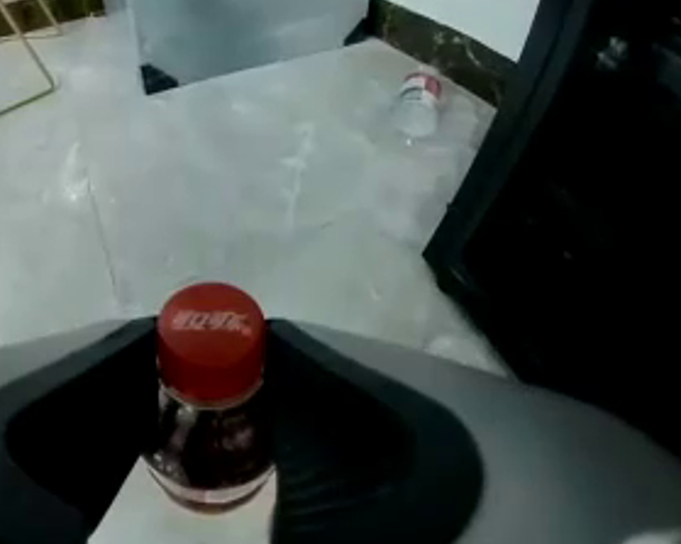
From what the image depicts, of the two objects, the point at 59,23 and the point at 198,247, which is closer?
the point at 198,247

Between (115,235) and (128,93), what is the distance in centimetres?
33.2

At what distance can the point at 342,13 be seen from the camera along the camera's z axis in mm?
673

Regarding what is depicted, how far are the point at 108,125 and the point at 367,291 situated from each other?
0.46 meters

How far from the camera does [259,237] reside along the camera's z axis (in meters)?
0.43

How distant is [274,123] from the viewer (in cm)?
55.0

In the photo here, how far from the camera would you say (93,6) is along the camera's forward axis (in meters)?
0.69

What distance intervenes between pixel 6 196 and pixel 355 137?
52.9cm

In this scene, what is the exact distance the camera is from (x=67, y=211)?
1.257 ft

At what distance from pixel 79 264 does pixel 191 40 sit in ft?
1.40

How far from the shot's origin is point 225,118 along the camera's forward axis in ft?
1.76

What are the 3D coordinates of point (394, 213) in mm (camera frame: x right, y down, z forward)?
(69, -71, 490)

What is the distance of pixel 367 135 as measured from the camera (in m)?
0.57

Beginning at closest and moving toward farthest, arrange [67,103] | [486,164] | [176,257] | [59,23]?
1. [486,164]
2. [176,257]
3. [67,103]
4. [59,23]

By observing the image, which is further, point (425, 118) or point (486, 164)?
point (425, 118)

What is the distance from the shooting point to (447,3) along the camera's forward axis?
62.5cm

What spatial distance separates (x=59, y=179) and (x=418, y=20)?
2.468ft

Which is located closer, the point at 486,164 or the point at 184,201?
the point at 486,164

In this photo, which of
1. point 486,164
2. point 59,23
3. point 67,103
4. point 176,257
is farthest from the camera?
point 59,23

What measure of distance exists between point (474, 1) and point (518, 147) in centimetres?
50.0

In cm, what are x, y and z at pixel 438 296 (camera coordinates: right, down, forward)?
(10.6, 2.8, 43.8)

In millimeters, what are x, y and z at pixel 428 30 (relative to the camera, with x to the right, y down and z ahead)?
(214, -472, 689)

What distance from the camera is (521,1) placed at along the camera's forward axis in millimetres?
537
